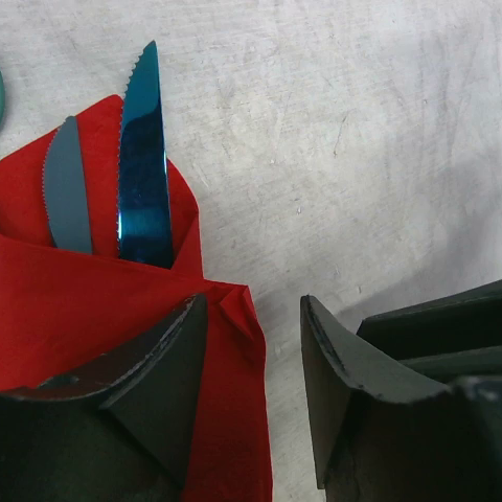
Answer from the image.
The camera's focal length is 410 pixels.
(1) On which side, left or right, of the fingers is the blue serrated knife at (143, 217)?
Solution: Left.
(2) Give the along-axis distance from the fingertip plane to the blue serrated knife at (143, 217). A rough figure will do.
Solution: 25 millimetres.
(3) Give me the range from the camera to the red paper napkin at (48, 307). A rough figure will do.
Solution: 123 millimetres.
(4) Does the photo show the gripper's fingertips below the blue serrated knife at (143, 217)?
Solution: Yes.
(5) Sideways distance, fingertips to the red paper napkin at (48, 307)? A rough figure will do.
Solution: Left by 61 millimetres.
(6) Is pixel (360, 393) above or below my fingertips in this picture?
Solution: Below.
